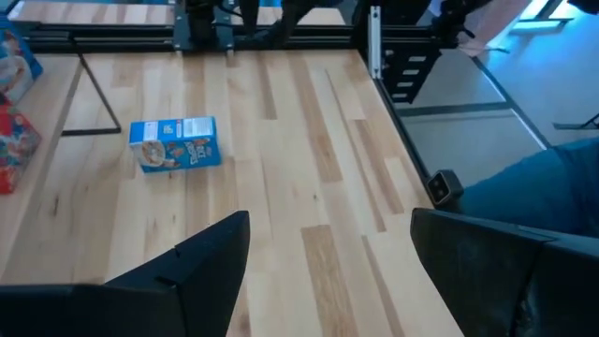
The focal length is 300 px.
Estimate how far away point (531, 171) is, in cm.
77.9
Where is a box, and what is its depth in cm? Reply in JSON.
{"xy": [175, 141], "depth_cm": 44.0}
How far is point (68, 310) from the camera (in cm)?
3.6
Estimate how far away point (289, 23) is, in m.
0.394
